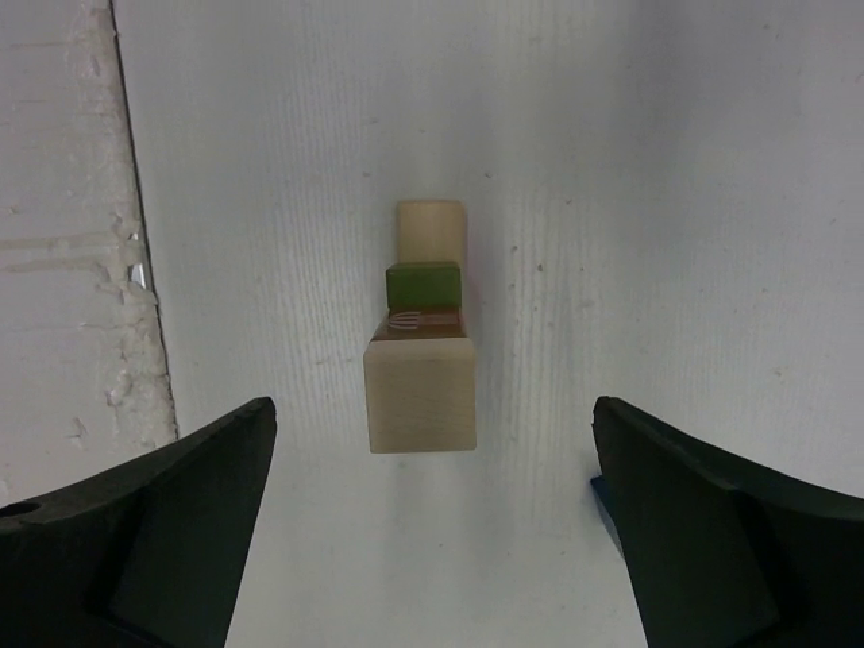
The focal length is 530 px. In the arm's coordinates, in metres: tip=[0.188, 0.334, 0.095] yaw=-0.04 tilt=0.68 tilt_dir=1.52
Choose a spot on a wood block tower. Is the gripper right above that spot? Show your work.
Wood block tower: pixel (421, 358)
Spot straight below the gripper: (437, 396)
Error right in the picture: about -0.004 m
Error up in the picture: about 0.011 m
Picture right, in the arm's axes = (cos(yaw), sin(yaw)) = (cos(-0.04), sin(-0.04)) = (0.999, -0.040)
Picture up, in the arm's axes = (-sin(yaw), cos(yaw)) = (0.040, 0.999)
Move = error right * picture right + error up * picture up = -0.004 * (0.999, -0.040) + 0.011 * (0.040, 0.999) = (-0.004, 0.011) m
Goal = tip + move = (0.188, 0.334) + (-0.004, 0.011) = (0.184, 0.345) m
Distance to move = sqrt((-0.004)^2 + 0.011^2) = 0.012 m
Lined up (within 0.02 m)? 0.012 < 0.02, so yes
